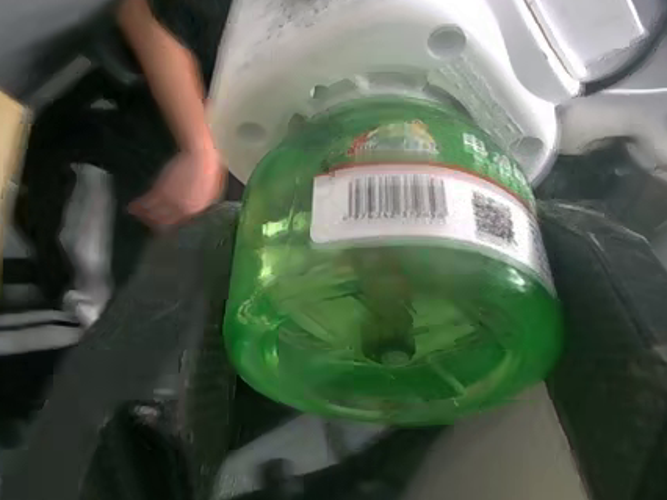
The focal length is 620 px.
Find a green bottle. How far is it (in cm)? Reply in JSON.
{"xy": [395, 276], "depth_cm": 6.8}
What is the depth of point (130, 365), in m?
0.063
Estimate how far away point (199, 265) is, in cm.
7.5
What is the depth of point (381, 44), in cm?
9.3
